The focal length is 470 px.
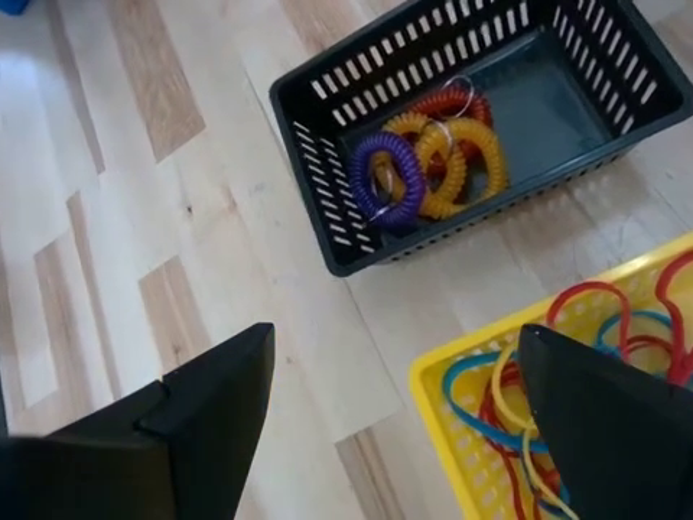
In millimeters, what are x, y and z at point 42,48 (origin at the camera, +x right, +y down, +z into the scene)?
(-276, -192, 426)

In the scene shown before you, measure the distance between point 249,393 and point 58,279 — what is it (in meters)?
0.330

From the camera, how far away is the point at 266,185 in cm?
29.8

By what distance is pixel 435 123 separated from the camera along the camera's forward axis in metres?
0.230

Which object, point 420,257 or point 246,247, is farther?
point 246,247

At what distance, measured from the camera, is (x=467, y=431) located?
190mm

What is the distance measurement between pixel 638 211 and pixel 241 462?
210 mm

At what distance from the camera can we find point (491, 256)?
23.6 centimetres

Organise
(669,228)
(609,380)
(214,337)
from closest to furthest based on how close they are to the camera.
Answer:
1. (609,380)
2. (669,228)
3. (214,337)

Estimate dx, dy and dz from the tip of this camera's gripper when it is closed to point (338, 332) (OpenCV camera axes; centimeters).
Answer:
(-1.6, 2.1, 14.9)

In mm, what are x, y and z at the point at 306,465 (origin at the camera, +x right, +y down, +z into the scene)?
(-21, 109, 248)

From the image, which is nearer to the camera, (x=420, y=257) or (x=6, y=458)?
(x=6, y=458)

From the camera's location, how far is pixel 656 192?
0.700 feet

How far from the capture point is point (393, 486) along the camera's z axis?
0.229 meters

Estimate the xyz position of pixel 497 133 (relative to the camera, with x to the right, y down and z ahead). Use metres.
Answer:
(0.080, -0.067, 0.246)

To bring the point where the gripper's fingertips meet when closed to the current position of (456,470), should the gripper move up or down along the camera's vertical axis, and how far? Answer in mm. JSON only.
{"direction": "down", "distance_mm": 56}

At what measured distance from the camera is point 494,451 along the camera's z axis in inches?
7.91

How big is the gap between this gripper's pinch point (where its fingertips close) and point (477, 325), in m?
0.134

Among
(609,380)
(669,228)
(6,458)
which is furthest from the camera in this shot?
(669,228)

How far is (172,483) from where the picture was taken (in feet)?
0.199

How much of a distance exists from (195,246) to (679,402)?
0.286 m

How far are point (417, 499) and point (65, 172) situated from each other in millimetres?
353

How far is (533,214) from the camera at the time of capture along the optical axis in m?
0.232

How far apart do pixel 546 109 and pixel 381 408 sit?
0.576ft

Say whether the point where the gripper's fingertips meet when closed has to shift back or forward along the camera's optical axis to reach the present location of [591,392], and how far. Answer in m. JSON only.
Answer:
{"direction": "back", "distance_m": 0.031}

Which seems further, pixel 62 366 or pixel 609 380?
pixel 62 366

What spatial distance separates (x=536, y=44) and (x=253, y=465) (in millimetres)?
276
